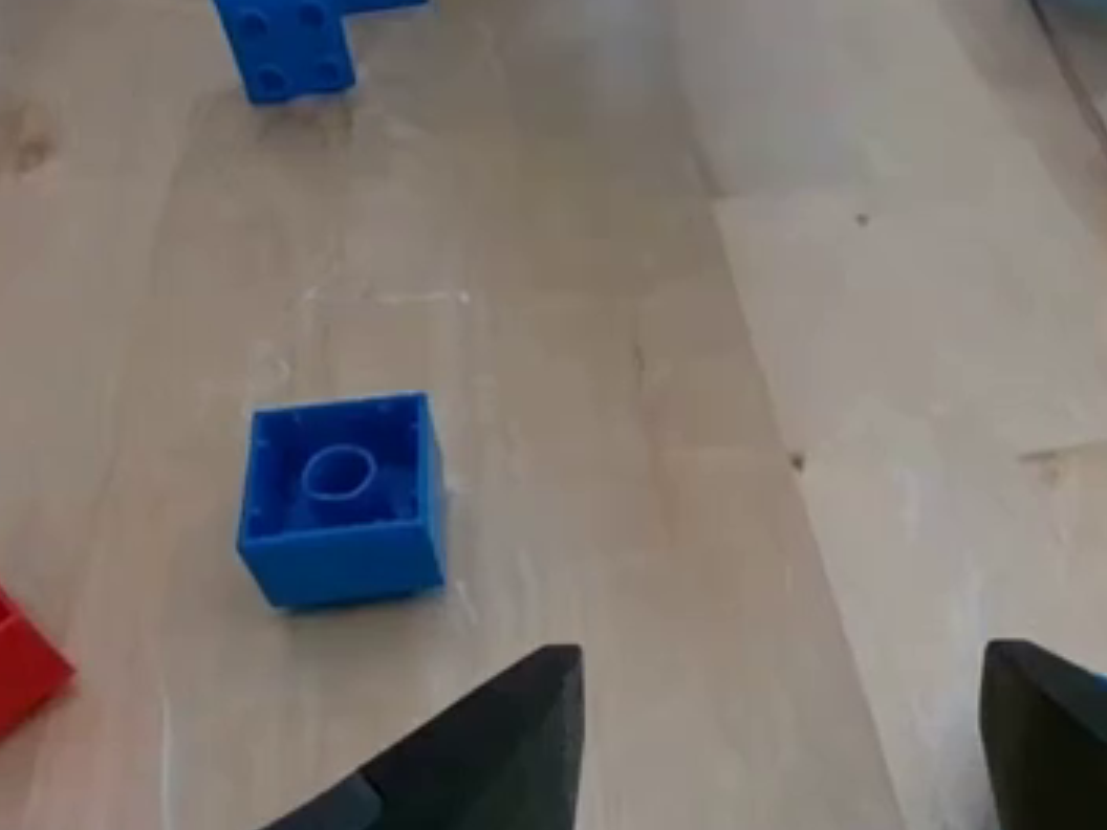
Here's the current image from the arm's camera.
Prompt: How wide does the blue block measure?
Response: It measures about 3.5cm.

